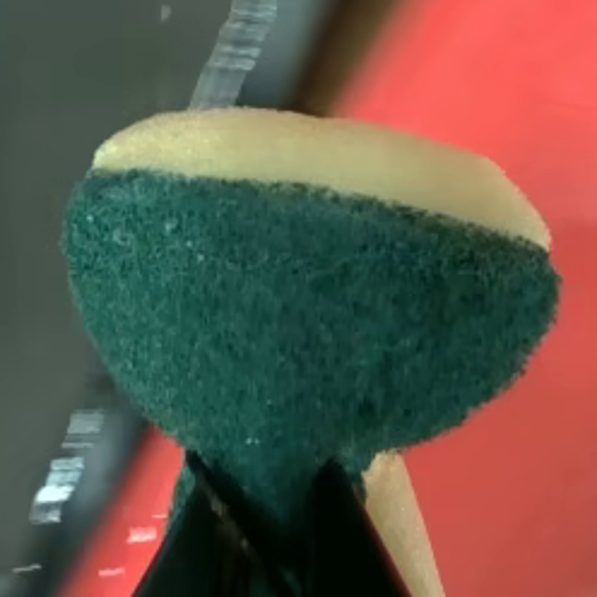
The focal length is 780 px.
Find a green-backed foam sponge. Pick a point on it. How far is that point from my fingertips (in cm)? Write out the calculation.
Where the fingertips would meet: pixel (269, 503), depth ≈ 9.5 cm
Green-backed foam sponge: pixel (316, 282), depth ≈ 8.3 cm
Forward = object depth - fingertip depth = 8.3 - 9.5 = -1.2 cm
Right of the fingertips ≈ 0.5 cm
Down from the fingertips ≈ -2.8 cm
Total distance = sqrt(forward^2 + right^2 + down^2) = sqrt((-1.2)^2 + 0.5^2 + (-2.8)^2) = 3.1 cm
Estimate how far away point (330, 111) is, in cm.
19.3
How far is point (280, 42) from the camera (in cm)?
18.8
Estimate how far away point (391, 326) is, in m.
0.086
